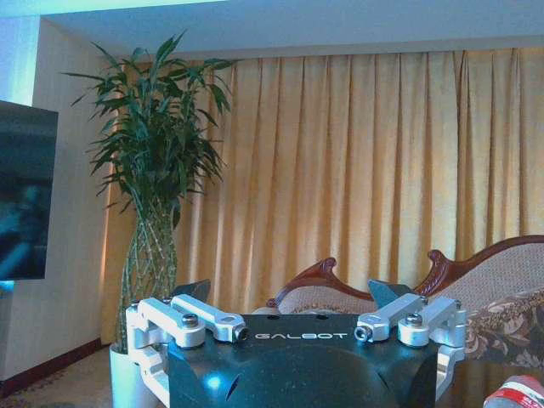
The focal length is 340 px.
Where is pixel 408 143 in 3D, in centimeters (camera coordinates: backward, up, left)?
(-236.5, 45.9, -96.0)

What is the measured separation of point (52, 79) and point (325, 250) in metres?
2.16

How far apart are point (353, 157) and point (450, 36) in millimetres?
959

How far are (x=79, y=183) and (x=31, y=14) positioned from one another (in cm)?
107.9

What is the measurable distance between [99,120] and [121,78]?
740 mm

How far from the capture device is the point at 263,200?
2539 mm

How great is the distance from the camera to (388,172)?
237.3 centimetres

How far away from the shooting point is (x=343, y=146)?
2.45 meters

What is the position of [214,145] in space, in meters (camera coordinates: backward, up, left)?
(-2.614, 0.486, 0.456)

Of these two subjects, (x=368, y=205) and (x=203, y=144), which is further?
(x=368, y=205)

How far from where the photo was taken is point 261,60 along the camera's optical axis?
2625mm

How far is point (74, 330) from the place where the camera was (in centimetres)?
242.0

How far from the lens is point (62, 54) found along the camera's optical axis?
2.21 meters

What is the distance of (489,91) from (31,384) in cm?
357.6

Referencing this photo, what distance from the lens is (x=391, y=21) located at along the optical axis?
195.2cm

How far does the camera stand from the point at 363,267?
2.35 m

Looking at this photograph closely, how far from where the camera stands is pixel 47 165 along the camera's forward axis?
1879mm

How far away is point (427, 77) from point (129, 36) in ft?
6.86

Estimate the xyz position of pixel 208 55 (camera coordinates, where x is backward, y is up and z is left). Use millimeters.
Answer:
(-2524, 1154, 487)
